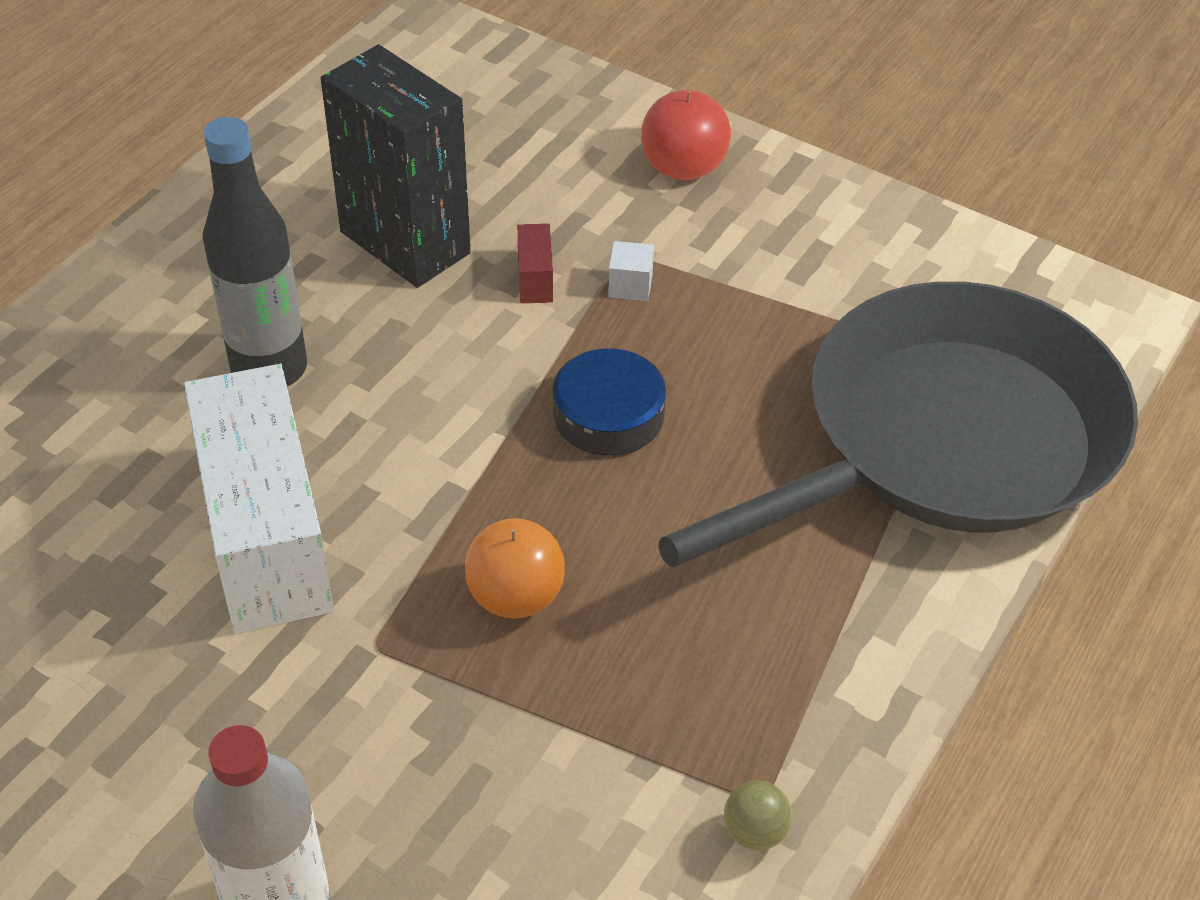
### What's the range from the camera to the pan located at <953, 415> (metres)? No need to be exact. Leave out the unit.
1.3

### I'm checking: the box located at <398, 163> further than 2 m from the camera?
No

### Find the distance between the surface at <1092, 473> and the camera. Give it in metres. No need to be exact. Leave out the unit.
1.3

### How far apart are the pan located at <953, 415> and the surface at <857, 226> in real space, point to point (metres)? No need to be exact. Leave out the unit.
0.2

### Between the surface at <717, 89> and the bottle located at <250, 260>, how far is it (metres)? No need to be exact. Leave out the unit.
1.8

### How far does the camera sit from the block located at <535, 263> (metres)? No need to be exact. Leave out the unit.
1.4

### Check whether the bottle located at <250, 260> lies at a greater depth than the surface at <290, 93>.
No

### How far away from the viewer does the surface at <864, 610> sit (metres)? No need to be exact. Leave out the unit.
1.2

